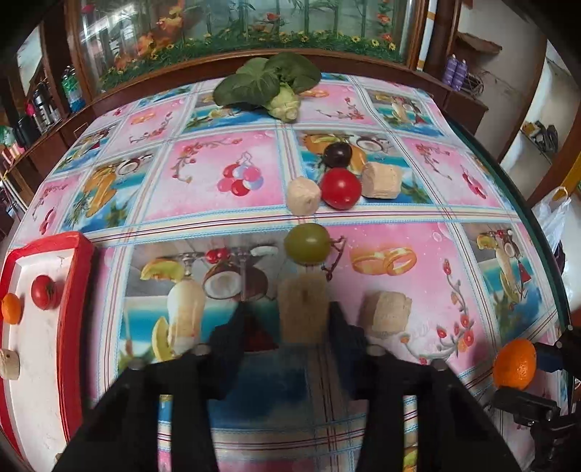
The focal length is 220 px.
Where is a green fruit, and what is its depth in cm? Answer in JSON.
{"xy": [307, 242], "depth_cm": 12.7}
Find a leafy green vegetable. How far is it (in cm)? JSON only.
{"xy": [269, 85], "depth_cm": 21.1}
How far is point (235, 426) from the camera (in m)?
0.091
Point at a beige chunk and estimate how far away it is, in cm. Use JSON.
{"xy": [301, 312], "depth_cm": 10.7}
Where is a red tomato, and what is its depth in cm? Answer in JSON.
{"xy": [340, 188], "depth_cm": 14.7}
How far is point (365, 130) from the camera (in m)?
0.245
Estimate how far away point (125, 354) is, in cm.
10.6
